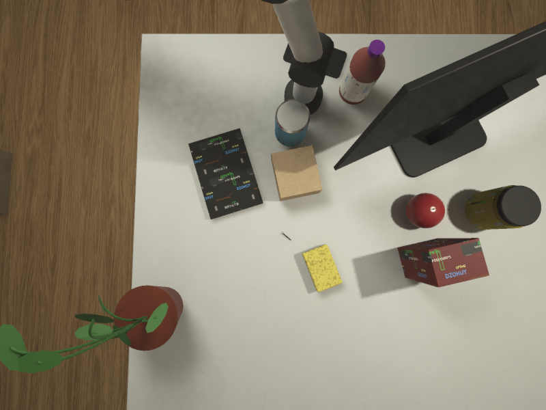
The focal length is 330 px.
The photo places the box at pixel <296, 173> at a depth of 74.2 cm.
The photo places the can at pixel <291, 122> at a depth of 70.2 cm.
The photo places pixel <528, 405> at a depth of 75.2 cm.
The photo places the jar at pixel <504, 208> at a depth of 67.0 cm.
The photo places pixel <186, 299> at a depth of 77.3 cm.
